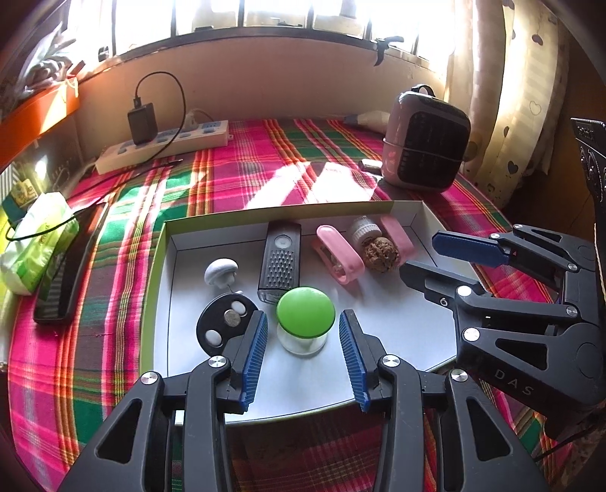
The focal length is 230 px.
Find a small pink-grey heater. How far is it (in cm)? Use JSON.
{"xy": [426, 140], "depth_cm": 22.5}
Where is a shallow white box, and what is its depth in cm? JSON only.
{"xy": [167, 242], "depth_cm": 16.1}
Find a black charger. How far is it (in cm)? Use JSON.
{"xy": [142, 122], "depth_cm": 26.5}
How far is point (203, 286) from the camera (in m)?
0.165
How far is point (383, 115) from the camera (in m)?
0.407
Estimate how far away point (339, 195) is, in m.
0.258
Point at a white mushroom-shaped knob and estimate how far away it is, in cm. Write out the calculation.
Location: (221, 270)
Edges: (217, 287), (224, 258)
Apparent span = sqrt((224 - 217)^2 + (287 - 258)^2) = 30 px
True span ≈ 2.0 cm
Distance from the camera = focal length * true span / apparent span = 230 * 2.0 / 30 = 15.3 cm
